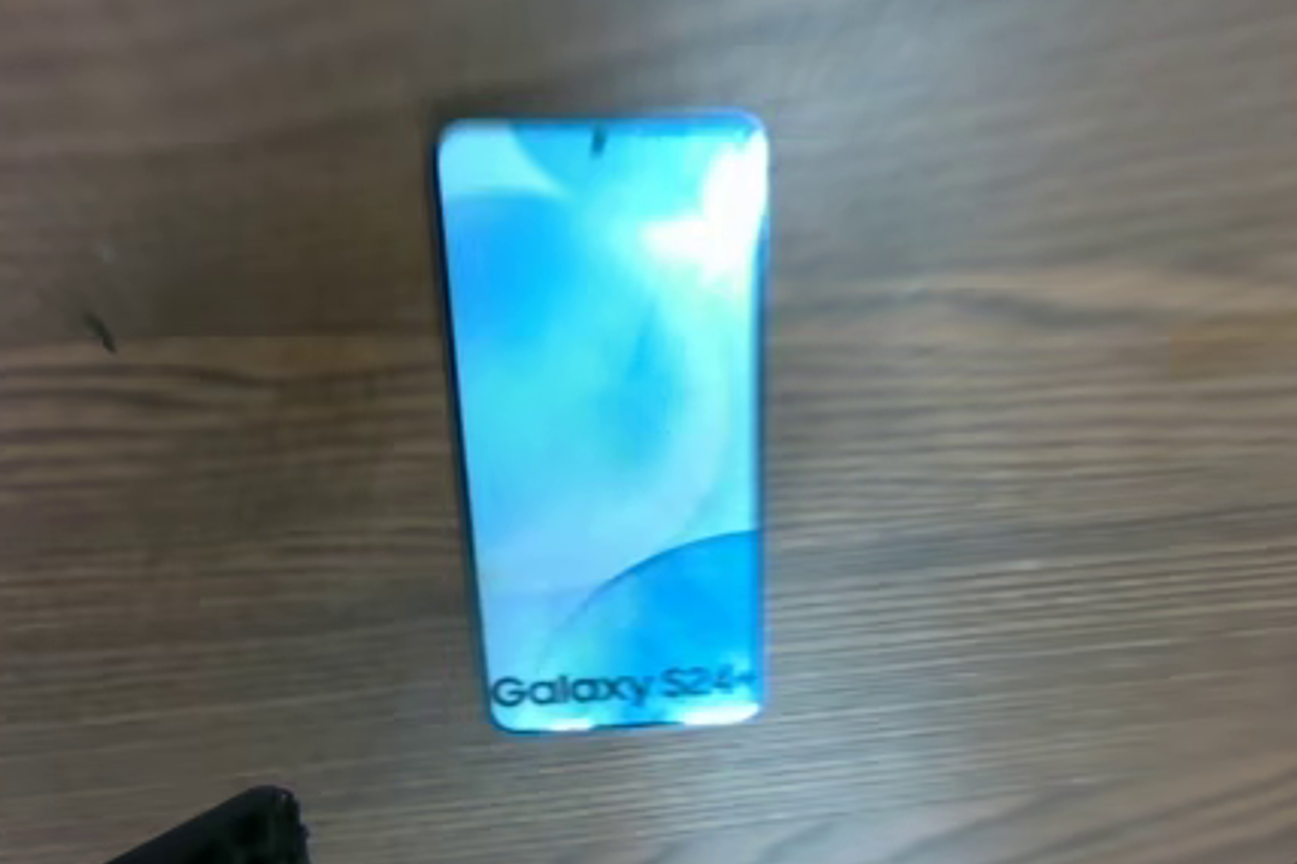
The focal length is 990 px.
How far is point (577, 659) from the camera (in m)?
0.262
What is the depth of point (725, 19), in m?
0.224
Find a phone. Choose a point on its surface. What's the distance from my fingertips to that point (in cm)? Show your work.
Where the fingertips would meet: at (775, 845), depth ≈ 9.5 cm
Phone: at (604, 210), depth ≈ 22.5 cm
Forward = object depth − fingertip depth = 22.5 − 9.5 = 13.0 cm
Right of the fingertips ≈ -4.0 cm
Down from the fingertips ≈ -9.9 cm
Distance = √(forward² + right² + down²) = √(13.0² + (-4.0)² + (-9.9)²) = 16.8 cm
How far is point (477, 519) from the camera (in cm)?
24.7
